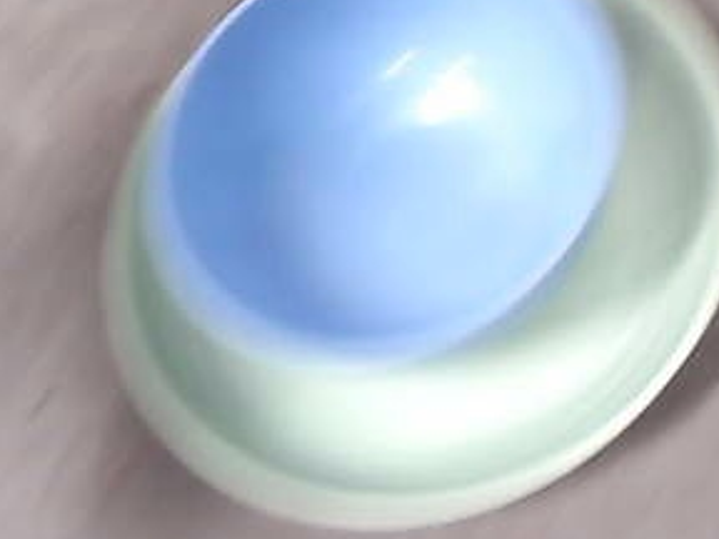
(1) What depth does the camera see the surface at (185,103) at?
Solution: The surface at (185,103) lies at roughly 35cm from the camera.
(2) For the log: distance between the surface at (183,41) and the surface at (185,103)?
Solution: From the surface at (183,41) to the surface at (185,103) it is 10cm.
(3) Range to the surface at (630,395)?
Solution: The camera's distance to the surface at (630,395) comes out to 31cm.
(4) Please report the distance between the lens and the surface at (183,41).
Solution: In this image, the depth of the surface at (183,41) is roughly 43cm.
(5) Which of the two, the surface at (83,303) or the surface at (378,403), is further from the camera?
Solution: For the surface at (83,303) versus the surface at (378,403), the deeper object is the surface at (83,303).
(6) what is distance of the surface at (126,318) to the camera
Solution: In this image, the depth of the surface at (126,318) is roughly 39cm.
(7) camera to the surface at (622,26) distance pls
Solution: From where the picture was taken, the surface at (622,26) is about 37cm away.
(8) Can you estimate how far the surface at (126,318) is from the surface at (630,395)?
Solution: As the crow flies, the surface at (630,395) to the surface at (126,318) is 18cm.
